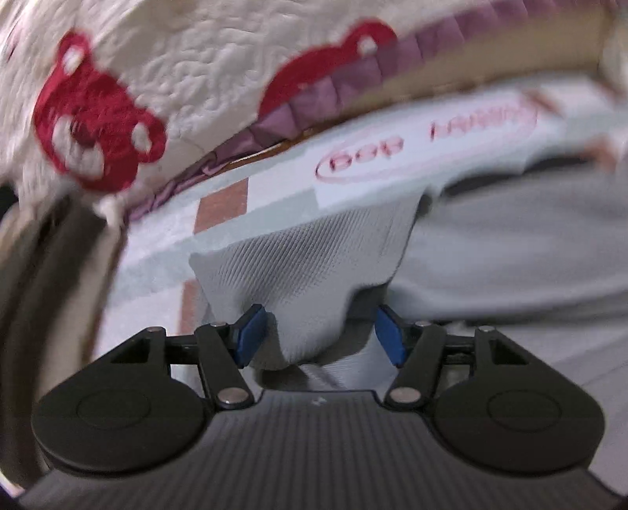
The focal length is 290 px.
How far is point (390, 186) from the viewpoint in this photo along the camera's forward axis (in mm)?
270

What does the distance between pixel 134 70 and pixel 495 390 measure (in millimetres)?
409

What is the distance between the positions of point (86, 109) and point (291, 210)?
31.7cm

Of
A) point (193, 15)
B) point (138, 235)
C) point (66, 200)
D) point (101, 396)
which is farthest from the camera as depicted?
point (138, 235)

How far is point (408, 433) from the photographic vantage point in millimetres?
50

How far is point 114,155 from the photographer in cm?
32.4

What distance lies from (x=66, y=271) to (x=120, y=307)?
0.269ft

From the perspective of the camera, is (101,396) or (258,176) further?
(258,176)

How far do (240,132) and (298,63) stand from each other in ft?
0.37

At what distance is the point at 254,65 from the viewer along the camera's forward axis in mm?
284

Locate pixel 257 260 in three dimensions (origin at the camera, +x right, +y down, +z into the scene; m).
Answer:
(-0.035, 0.010, 0.171)

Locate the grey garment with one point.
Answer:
(310, 275)

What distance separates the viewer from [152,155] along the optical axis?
1.106 feet

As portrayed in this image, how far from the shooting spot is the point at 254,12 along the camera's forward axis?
23.9cm

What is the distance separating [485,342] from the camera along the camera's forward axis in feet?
0.27

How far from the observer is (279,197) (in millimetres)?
314

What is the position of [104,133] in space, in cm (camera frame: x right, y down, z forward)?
(-28.6, -14.8, 29.9)
